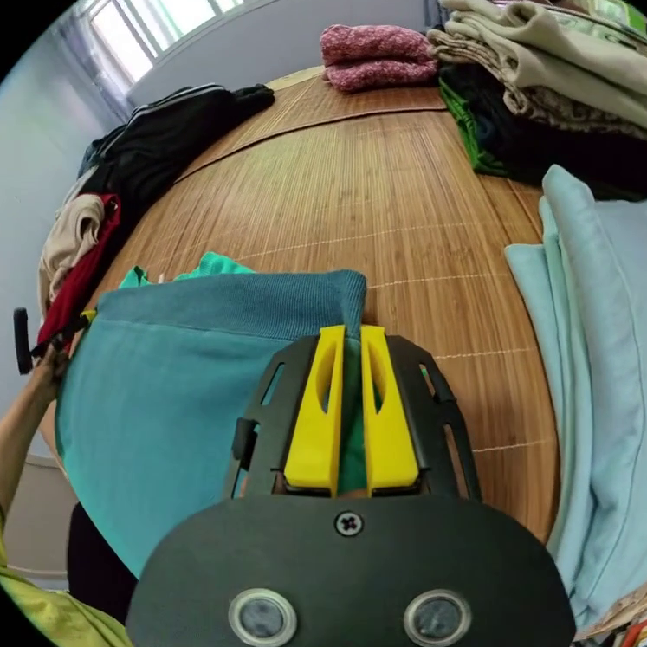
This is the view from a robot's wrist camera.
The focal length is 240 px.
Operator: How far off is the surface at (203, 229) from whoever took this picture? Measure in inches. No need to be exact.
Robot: Depth: 15 inches.
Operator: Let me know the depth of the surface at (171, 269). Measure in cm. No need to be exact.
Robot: 38 centimetres.
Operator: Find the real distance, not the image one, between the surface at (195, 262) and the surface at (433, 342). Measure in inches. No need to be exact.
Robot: Looks like 14 inches.
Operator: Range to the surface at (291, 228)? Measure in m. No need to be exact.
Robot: 0.30 metres or so.
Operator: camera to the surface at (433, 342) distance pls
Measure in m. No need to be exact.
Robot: That's 0.19 metres.
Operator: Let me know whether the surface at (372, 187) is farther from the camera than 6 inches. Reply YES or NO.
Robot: YES
